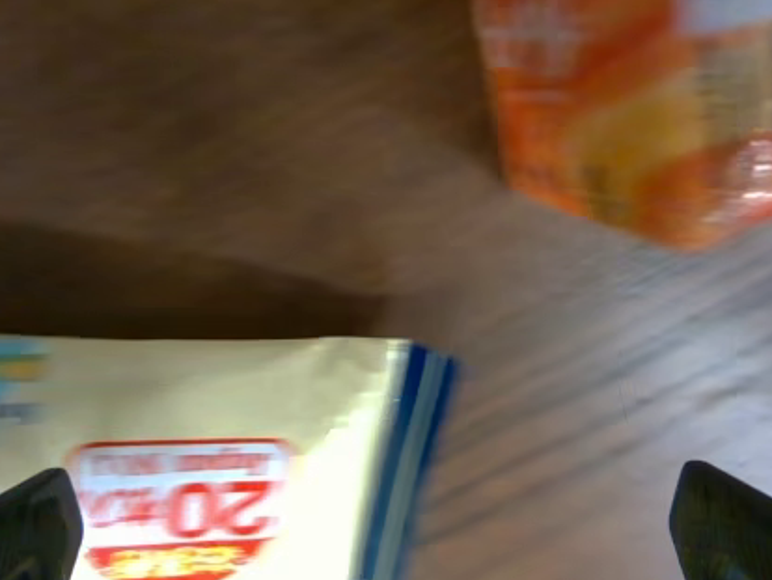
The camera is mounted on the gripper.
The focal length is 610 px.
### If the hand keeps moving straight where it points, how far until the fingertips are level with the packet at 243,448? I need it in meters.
0.018 meters

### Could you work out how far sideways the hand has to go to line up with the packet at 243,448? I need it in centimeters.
left by 2.5 centimeters

